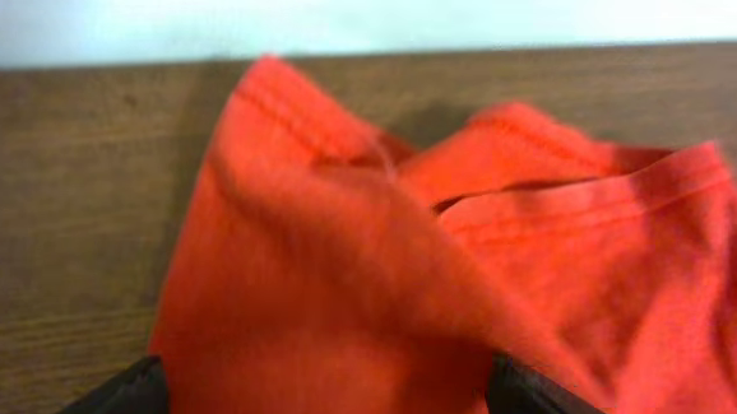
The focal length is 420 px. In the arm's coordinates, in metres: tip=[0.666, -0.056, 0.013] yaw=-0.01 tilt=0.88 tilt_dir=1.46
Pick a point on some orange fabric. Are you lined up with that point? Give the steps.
Orange fabric: at (347, 294)
Going straight down, the gripper lands at: (318, 382)
Offset right in the picture ≈ 0.007 m
Offset up in the picture ≈ 0.023 m
Picture right, in the arm's axes = (cos(yaw), sin(yaw)) = (cos(-0.01), sin(-0.01)) = (1.000, -0.010)
Picture up, in the arm's axes = (-sin(yaw), cos(yaw)) = (0.010, 1.000)
Move = offset right · picture right + offset up · picture up = 0.007 · (1.000, -0.010) + 0.023 · (0.010, 1.000) = (0.007, 0.023) m
Target = tip + move = (0.666, -0.056) + (0.007, 0.023) = (0.673, -0.033) m
Length of the move = √(0.007² + 0.023²) = 0.024 m
Lined up (within 0.02 m)? 0.024 ≥ 0.02, so no
